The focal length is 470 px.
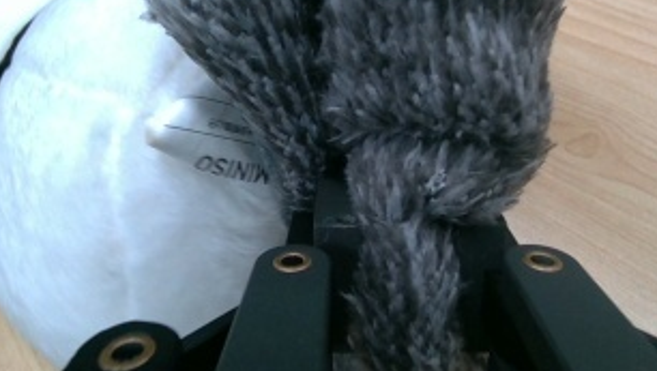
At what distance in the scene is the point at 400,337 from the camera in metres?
0.075

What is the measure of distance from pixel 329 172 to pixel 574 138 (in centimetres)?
15.5

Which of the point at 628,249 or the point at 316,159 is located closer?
the point at 316,159

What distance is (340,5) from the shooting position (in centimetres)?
7.4

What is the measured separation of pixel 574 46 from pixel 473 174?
7.35 inches

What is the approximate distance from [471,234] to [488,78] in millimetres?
26

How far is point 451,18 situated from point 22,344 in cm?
23.8

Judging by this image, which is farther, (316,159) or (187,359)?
(316,159)

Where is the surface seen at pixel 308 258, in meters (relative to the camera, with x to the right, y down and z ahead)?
(-0.003, 0.012, 0.075)

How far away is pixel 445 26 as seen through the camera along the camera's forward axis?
0.236 feet

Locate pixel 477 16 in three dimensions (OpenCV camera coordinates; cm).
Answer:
(2.4, -2.7, 7.1)

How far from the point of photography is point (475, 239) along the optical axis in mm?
78

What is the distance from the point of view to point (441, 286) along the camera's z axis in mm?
75

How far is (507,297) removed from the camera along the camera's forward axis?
70mm

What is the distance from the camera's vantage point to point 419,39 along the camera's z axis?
0.073 m

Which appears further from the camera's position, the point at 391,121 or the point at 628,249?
the point at 628,249

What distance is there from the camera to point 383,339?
7.7cm

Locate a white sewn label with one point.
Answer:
(220, 146)
